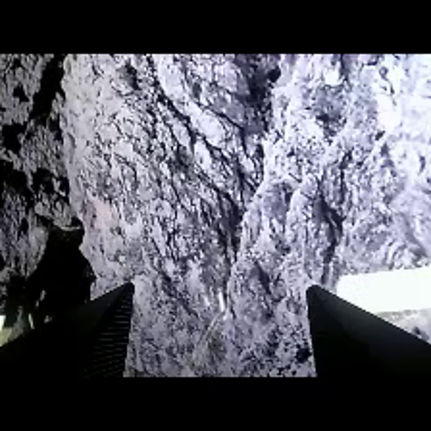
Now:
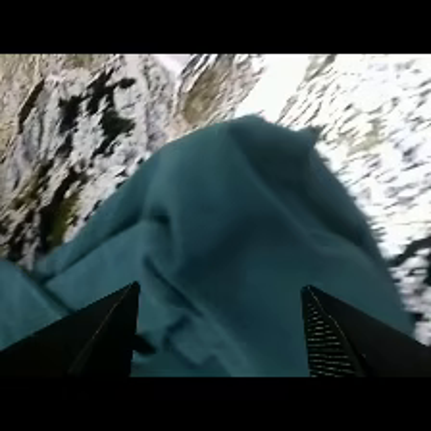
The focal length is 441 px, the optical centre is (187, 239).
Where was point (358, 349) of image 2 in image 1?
on the gripper
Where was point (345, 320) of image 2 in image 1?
on the gripper
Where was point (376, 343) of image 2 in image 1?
on the gripper
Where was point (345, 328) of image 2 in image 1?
on the gripper
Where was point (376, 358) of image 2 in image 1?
on the gripper
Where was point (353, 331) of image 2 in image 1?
on the gripper
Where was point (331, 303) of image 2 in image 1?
on the gripper
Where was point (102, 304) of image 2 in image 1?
on the gripper
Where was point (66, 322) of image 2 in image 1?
on the gripper
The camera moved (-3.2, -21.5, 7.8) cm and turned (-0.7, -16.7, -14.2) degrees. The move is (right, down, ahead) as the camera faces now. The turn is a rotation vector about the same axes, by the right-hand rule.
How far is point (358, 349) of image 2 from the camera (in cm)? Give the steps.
In image 1: it moves with the camera, so can't triangulate
Depth by eye ≈ 13.3 cm
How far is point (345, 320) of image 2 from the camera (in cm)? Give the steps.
In image 1: it moves with the camera, so can't triangulate
Depth by eye ≈ 14.3 cm
